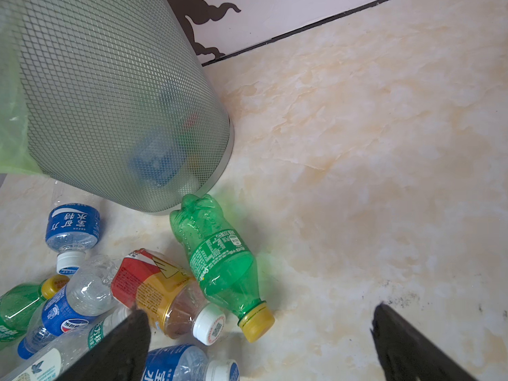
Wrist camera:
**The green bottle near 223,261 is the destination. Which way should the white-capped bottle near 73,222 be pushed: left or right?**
right

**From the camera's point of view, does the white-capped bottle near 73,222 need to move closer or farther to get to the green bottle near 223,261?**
closer

